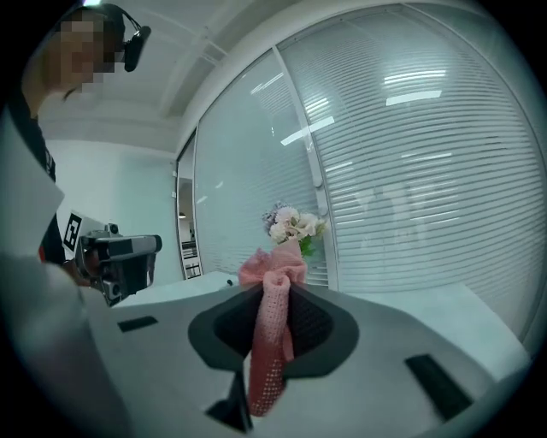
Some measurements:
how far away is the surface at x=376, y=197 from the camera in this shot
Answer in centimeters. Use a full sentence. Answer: Along the camera's viewing axis, the surface at x=376, y=197 is 34 centimetres out.
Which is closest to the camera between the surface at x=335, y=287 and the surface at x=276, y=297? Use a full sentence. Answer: Of the surface at x=335, y=287 and the surface at x=276, y=297, the shallower in depth is the surface at x=276, y=297.
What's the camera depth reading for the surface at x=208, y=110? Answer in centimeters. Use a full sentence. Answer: The estimated depth of the surface at x=208, y=110 from the camera is 104 centimetres.
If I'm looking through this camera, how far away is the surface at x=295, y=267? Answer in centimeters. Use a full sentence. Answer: The surface at x=295, y=267 appears at a camera distance of 11 centimetres.
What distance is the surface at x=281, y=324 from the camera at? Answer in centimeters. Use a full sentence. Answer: The surface at x=281, y=324 lies at roughly 8 centimetres from the camera.
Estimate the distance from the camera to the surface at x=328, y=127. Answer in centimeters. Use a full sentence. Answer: The surface at x=328, y=127 sits 41 centimetres from the camera.
